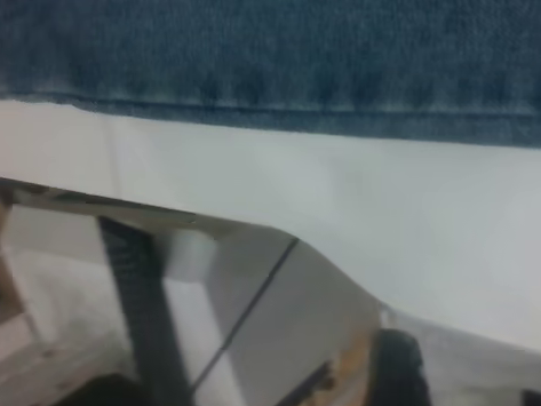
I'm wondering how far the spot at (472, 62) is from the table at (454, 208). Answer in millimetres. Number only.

44

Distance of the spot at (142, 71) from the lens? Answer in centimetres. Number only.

27.2

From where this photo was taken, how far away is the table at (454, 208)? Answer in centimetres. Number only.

19.7

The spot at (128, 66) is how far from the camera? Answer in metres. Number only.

0.277

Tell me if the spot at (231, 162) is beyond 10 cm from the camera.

yes

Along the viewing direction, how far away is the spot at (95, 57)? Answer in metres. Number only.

0.290

